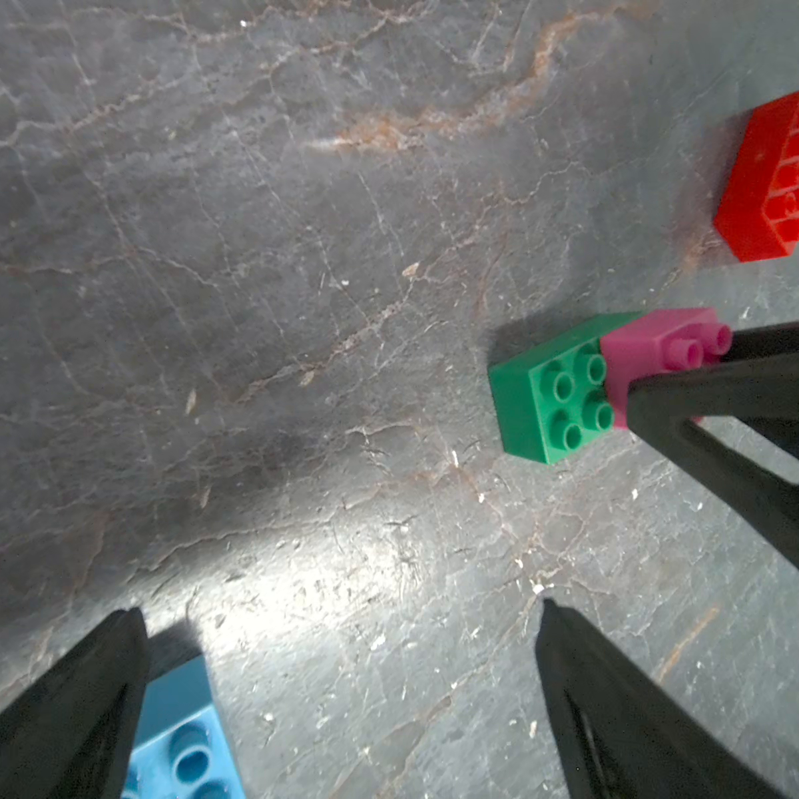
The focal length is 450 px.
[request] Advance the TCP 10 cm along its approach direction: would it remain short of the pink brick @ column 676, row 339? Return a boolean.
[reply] False
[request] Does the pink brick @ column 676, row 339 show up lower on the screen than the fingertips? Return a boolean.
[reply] False
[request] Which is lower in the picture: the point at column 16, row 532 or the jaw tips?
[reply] The jaw tips
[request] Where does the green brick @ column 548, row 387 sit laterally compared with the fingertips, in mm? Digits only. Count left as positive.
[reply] -69
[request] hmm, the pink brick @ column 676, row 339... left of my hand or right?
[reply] right
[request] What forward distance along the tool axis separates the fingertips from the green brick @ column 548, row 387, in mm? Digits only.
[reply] 67
